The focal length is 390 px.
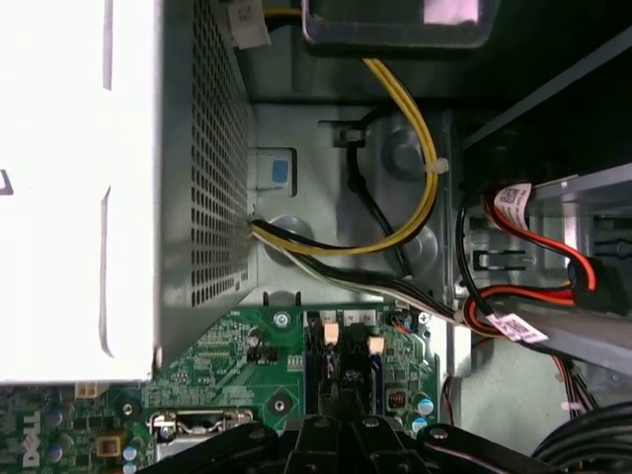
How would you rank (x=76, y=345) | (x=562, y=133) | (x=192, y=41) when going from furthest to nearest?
(x=562, y=133)
(x=192, y=41)
(x=76, y=345)

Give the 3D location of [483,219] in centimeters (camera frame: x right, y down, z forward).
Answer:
(9.1, -1.2, 21.1)

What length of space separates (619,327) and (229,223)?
0.391 ft

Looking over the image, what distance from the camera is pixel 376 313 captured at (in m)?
0.201

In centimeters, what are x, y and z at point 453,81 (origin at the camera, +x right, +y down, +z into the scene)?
(6.5, -7.5, 18.0)

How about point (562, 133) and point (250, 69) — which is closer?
point (562, 133)

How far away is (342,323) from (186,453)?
120 millimetres

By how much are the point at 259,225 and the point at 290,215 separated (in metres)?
0.031

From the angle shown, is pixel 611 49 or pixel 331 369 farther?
pixel 331 369

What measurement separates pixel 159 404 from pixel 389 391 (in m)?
0.115

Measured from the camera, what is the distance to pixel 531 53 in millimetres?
151

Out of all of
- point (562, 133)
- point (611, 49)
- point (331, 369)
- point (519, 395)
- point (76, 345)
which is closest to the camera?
point (76, 345)

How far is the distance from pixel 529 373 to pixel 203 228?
0.705ft

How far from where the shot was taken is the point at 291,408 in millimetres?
198

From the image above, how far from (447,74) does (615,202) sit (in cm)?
8.7

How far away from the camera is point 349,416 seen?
0.121m

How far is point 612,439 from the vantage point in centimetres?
14.4

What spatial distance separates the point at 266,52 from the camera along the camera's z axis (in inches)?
6.12

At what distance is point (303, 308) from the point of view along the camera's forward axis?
200 millimetres

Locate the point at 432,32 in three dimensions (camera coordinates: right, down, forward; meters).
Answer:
(0.019, -0.034, 0.063)

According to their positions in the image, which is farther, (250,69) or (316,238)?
(316,238)

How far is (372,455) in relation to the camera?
0.285 ft

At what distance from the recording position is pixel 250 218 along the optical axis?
18.4cm
